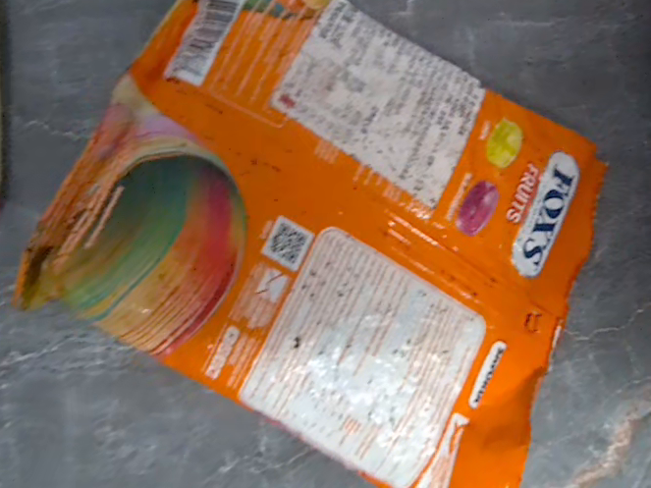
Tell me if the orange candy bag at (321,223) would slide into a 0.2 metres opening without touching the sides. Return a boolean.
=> true
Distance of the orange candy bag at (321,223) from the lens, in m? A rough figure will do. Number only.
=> 0.20
